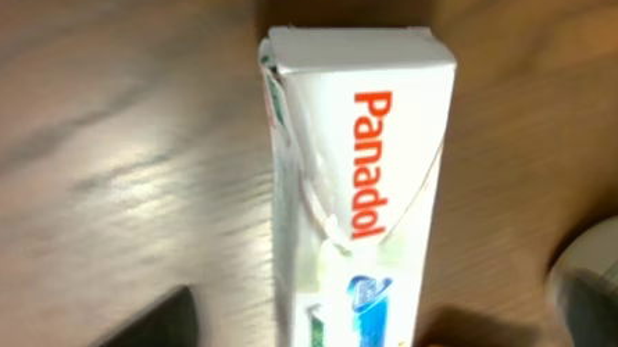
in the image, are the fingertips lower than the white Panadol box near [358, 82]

yes

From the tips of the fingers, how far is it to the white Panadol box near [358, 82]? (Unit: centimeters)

5.4

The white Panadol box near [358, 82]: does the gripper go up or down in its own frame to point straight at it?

up

